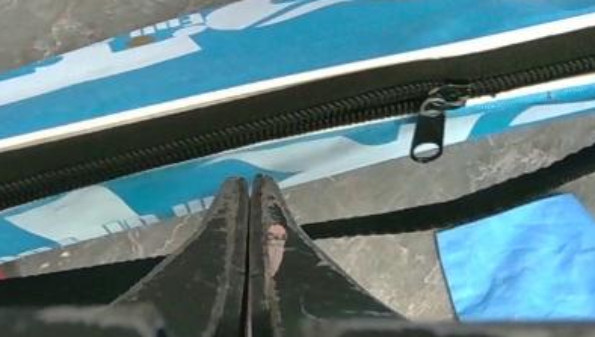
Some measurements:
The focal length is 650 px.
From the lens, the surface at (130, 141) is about 6.4 inches away.
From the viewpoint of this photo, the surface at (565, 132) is 14.5 inches away.
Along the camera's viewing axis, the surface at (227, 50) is 7.5 inches out.
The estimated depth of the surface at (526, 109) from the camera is 7.0 inches.
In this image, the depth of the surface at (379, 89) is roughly 6.3 inches.
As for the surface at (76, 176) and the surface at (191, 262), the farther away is the surface at (76, 176).
